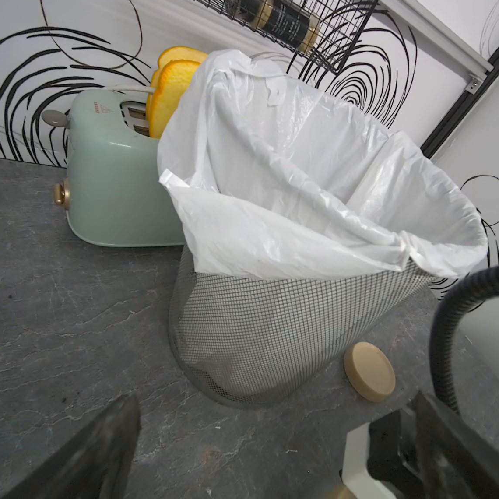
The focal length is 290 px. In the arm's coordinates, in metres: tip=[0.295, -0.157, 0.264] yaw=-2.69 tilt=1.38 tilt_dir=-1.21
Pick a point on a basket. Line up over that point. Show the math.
Basket: pixel (254, 333)
Where the gripper would land: below the image
Gap right in the image ≈ 0.036 m
Gap up in the image ≈ 0.106 m
Image right, in the arm's axes = (cos(yaw), sin(yaw)) = (cos(-2.69), sin(-2.69)) = (-0.900, -0.436)
Image up, in the arm's axes = (-sin(yaw), cos(yaw)) = (0.436, -0.900)
Move = gap right × image right + gap up × image up = 0.036 × (-0.900, -0.436) + 0.106 × (0.436, -0.900) = (0.014, -0.111) m
Target = tip + move = (0.295, -0.157) + (0.014, -0.111) = (0.309, -0.268) m
Distance to move = √(0.014² + (-0.111)²) = 0.112 m
Already lined up (within 0.02 m)? 0.112 ≥ 0.02, so no
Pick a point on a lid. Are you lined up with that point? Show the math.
Lid: pixel (370, 374)
Where the gripper would land: below the image
Gap right in the image ≈ 0.278 m
Gap up in the image ≈ 0.183 m
Image right, in the arm's axes = (cos(yaw), sin(yaw)) = (cos(-2.69), sin(-2.69)) = (-0.900, -0.436)
Image up, in the arm's axes = (-sin(yaw), cos(yaw)) = (0.436, -0.900)
Move = gap right × image right + gap up × image up = 0.278 × (-0.900, -0.436) + 0.183 × (0.436, -0.900) = (-0.170, -0.286) m
Target = tip + move = (0.295, -0.157) + (-0.170, -0.286) = (0.125, -0.443) m
Distance to move = √((-0.170)² + (-0.286)²) = 0.333 m
Lined up (within 0.02 m)? 0.333 ≥ 0.02, so no
